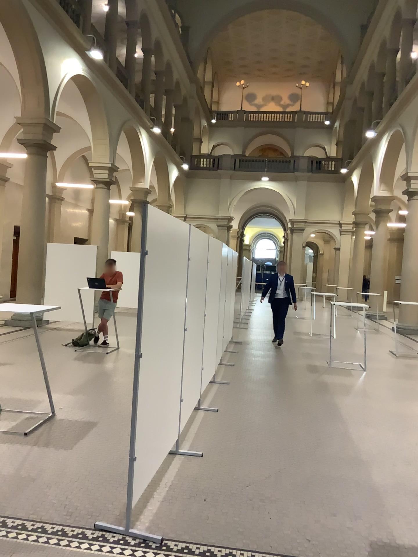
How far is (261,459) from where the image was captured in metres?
3.81

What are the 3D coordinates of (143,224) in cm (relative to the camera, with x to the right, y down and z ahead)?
(-39, -29, 281)

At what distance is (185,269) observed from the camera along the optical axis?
3.88m

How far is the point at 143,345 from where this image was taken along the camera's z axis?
9.68ft

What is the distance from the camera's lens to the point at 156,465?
317 centimetres

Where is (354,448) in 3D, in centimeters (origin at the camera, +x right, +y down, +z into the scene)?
(132, 158, 415)

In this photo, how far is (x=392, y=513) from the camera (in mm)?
3080

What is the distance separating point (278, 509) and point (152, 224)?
2044 millimetres

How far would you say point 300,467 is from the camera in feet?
12.1

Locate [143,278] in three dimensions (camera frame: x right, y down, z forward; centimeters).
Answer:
(-40, 4, 286)

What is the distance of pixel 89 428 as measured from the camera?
169 inches

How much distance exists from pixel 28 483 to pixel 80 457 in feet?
1.75

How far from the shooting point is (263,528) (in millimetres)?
2822

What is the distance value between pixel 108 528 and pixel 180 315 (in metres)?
1.64

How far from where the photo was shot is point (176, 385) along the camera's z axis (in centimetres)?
380
